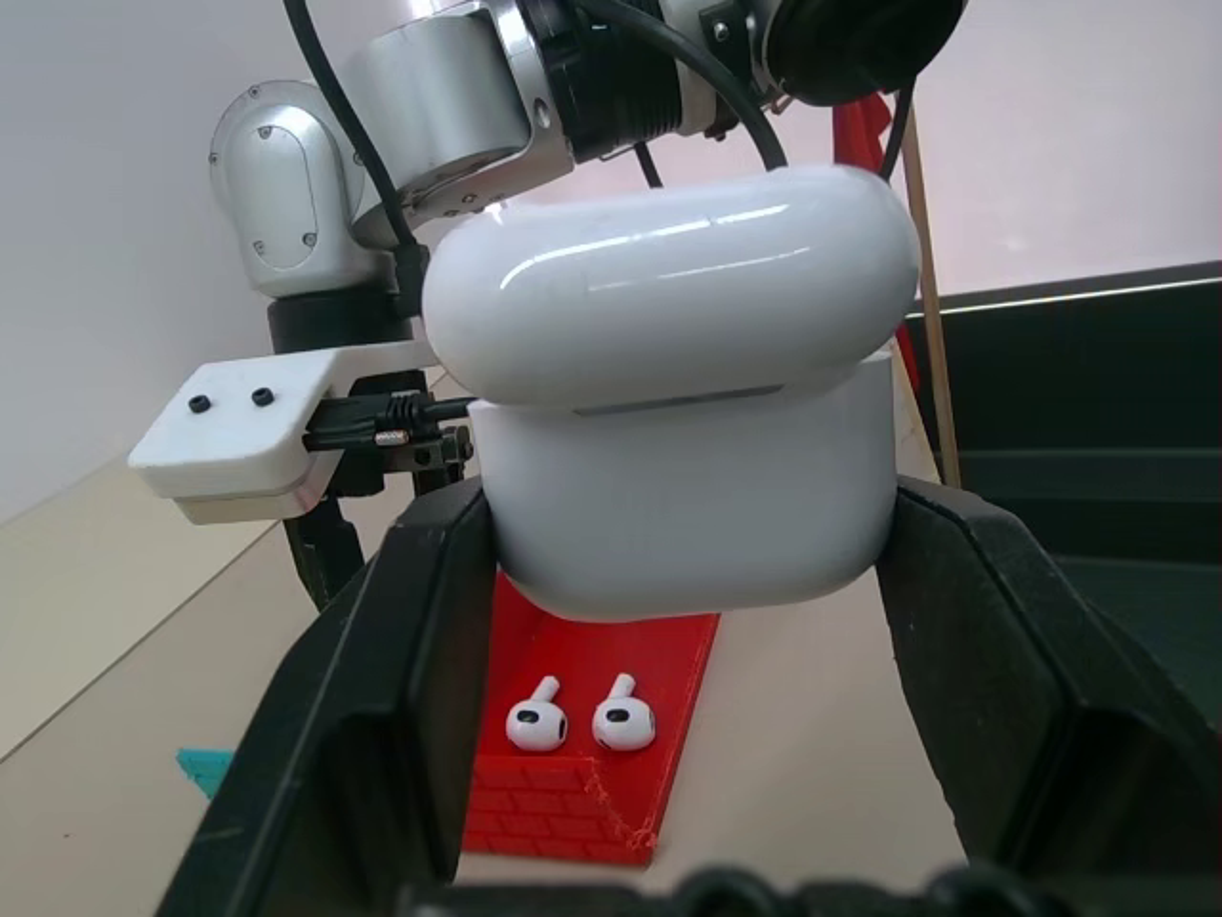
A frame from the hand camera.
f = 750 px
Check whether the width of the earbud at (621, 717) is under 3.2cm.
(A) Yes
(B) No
A

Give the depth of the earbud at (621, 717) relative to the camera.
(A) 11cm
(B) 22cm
B

